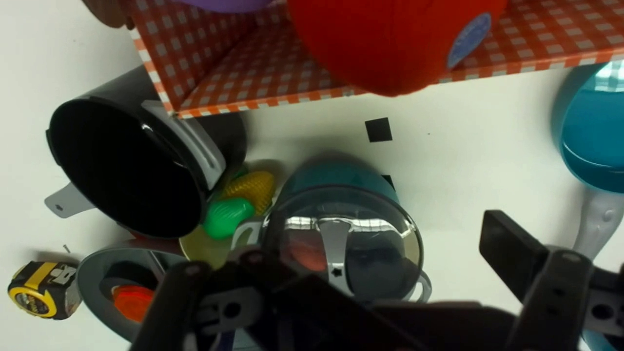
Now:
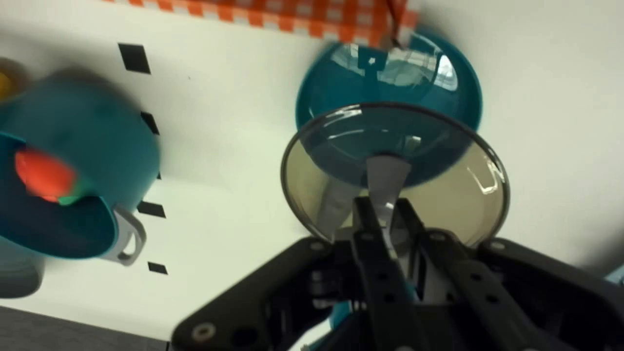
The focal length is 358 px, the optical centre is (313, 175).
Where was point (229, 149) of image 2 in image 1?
[464, 189]
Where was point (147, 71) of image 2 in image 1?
[389, 138]
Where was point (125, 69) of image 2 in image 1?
[369, 142]
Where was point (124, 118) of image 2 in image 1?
[378, 183]
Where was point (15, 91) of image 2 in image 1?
[277, 184]
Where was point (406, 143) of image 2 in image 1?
out of view
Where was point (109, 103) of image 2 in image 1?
[363, 173]
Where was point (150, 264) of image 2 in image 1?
hidden
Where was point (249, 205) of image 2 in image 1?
hidden
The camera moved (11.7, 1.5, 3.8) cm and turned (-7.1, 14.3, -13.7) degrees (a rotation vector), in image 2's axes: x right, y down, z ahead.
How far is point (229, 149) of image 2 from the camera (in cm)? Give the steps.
Same point in image 1: (464, 189)
Lens distortion: small
Without the rotation = (464, 189) rotated by (7.1, -14.3, 13.7) degrees = (366, 168)
Disparity in x = 366 - 229 = 137 px
Pixels from centre = 366 - 313 = 53 px
Depth = (focal length * move right - pixels from centre * move ahead) / disparity = (358 * 11.7 - 53 * 3.8) / 137 = (4188.6 - 201.4) / 137 = 3987.2 / 137 = 29.1 cm
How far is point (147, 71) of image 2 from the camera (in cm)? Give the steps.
Same point in image 1: (389, 138)
Lens distortion: small
Without the rotation = (389, 138) rotated by (7.1, -14.3, 13.7) degrees = (312, 103)
Disparity in x = 312 - 147 = 165 px
Pixels from centre = 312 - 313 = -1 px
Depth = (focal length * move right - pixels from centre * move ahead) / disparity = (358 * 11.7 - (-1) * 3.8) / 165 = (4188.6 - (-3.8)) / 165 = 4192.4 / 165 = 25.4 cm
